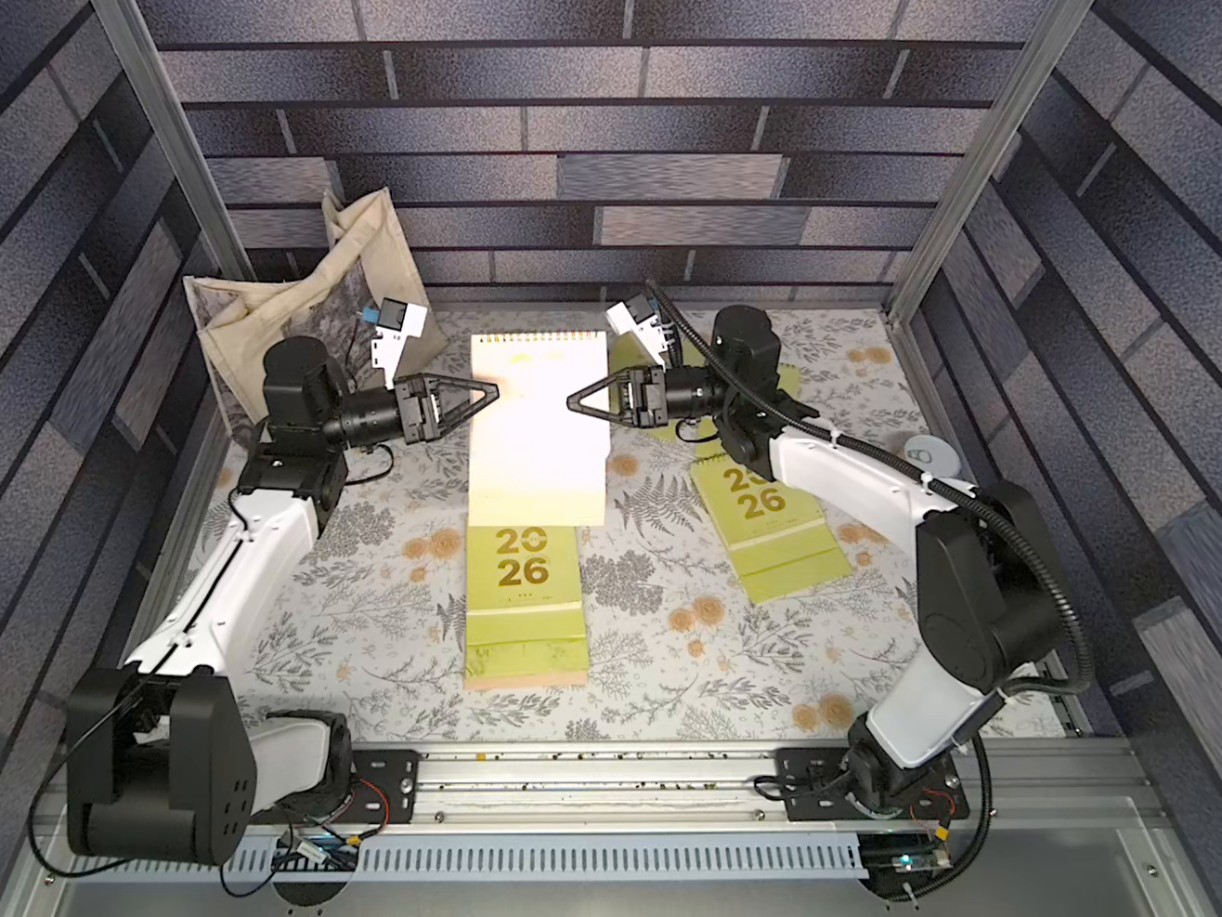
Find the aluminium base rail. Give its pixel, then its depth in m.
(459, 784), 0.773 m
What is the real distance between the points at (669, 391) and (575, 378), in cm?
10.4
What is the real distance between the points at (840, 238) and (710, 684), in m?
0.767
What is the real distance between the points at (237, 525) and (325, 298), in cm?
43.6
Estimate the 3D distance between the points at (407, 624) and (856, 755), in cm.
53.4
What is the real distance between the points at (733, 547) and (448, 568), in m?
0.393
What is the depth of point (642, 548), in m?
0.942
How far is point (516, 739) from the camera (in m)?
0.791
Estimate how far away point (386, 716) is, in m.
0.810
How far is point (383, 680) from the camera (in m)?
0.837
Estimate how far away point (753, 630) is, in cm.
87.1
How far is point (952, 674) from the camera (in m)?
0.506
